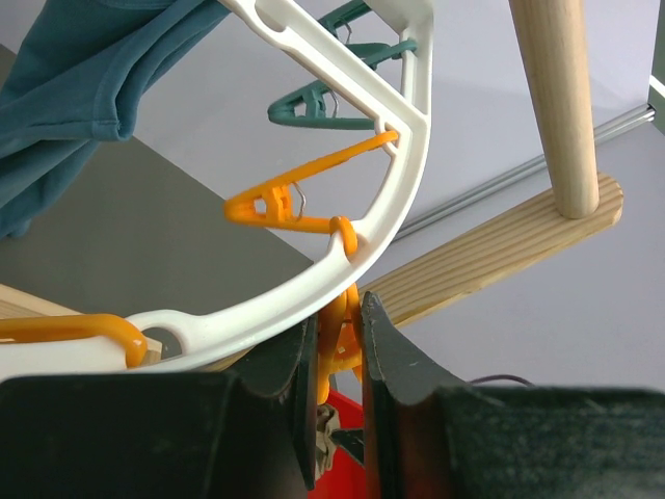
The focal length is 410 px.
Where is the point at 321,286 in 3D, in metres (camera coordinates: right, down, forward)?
(-0.005, 0.011, 0.121)

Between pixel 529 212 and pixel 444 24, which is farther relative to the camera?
pixel 444 24

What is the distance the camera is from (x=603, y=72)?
87.0 cm

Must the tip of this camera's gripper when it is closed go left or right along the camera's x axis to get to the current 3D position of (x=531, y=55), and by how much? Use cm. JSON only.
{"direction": "right", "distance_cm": 10.6}

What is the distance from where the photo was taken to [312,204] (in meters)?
1.022

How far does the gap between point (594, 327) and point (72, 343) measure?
3.219ft

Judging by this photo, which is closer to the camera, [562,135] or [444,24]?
[562,135]

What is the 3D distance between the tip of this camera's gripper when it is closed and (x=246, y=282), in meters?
0.753

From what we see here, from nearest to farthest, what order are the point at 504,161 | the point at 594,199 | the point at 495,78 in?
the point at 594,199 < the point at 495,78 < the point at 504,161

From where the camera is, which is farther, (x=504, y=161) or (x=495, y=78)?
(x=504, y=161)

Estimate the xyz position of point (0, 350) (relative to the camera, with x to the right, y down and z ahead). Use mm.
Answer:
(-68, 20, 81)

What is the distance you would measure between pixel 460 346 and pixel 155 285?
0.689 meters

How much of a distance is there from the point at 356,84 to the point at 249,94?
26.03 inches

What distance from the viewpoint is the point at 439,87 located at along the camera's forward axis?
2.676ft

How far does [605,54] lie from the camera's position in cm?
83.4

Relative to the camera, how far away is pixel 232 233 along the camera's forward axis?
0.907m

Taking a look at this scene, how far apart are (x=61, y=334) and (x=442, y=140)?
933 mm

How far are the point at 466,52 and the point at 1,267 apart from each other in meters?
0.802

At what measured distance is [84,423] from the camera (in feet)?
0.104

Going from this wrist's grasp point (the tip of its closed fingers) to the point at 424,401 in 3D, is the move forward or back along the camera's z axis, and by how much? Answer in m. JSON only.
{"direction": "back", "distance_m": 0.108}

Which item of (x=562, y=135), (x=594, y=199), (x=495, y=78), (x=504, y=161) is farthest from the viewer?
(x=504, y=161)

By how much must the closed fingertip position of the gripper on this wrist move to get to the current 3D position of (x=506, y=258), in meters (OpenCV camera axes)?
(0.143, -0.012, 0.197)

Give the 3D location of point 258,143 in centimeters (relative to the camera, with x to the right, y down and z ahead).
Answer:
(-16.2, -21.6, 82.4)

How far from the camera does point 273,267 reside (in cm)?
100.1

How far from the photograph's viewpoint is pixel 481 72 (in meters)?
0.804

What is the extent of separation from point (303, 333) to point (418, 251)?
103.6 centimetres

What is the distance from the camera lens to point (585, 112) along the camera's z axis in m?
0.248
